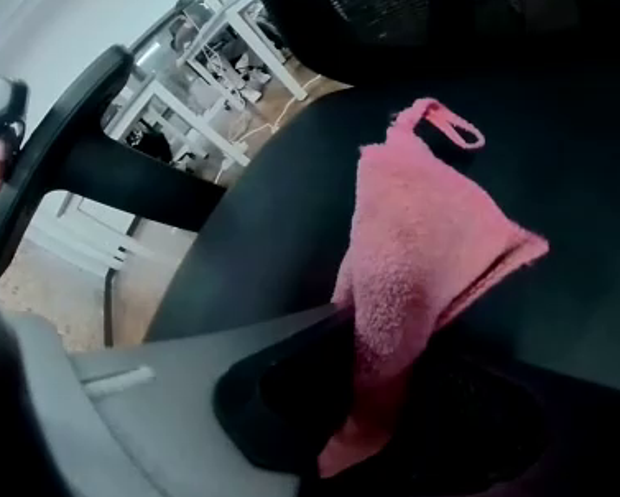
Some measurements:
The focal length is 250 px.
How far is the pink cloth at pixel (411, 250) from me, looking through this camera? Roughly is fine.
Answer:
about 9 cm
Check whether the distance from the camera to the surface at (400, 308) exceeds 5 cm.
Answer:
yes
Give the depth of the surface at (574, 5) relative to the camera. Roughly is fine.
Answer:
about 5 cm
